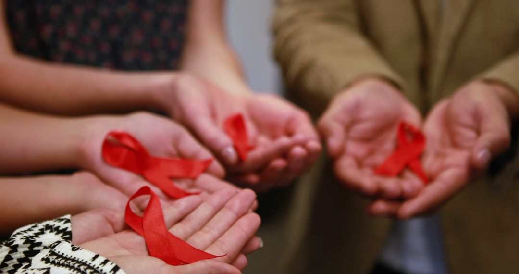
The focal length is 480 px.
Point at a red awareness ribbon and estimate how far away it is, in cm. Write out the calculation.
Location: (150, 163)
Endpoints: (103, 144), (193, 178)
Size in pixels = sqrt((193 - 103)^2 + (178 - 144)^2) = 96 px
Physical size ≈ 8.5 cm
Distance from the camera = focal length * physical size / size in pixels = 480 * 8.5 / 96 = 42.5 cm
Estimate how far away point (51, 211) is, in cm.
36.6
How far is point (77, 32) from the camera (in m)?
0.51
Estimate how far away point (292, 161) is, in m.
0.46
